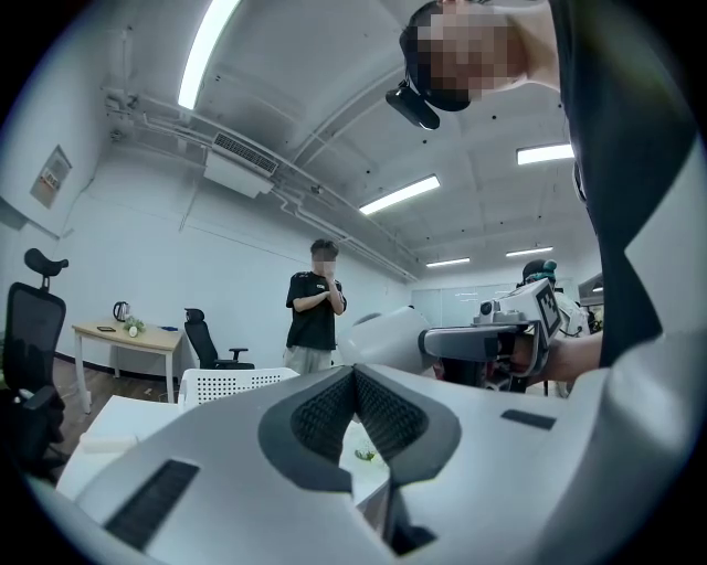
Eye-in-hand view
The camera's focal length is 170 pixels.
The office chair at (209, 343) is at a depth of 154.1 cm.
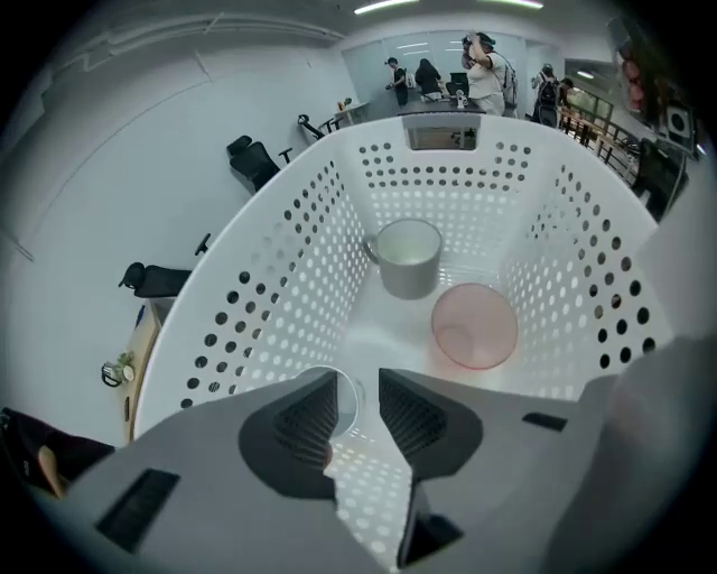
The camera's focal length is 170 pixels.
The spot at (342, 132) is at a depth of 16.0 cm.
